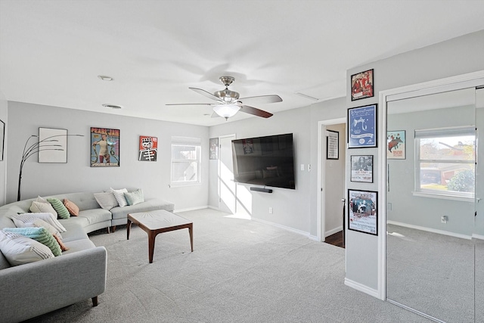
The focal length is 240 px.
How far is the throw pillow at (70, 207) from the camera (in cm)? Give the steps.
Edge pixels: (65, 198), (77, 216)
Actual size: about 36.6 cm
Size in pixels = sqrt((77 - 65)^2 + (216 - 198)^2) = 22 px
Distance = focal length * actual size / size in pixels = 240 * 36.6 / 22 = 399.3 cm
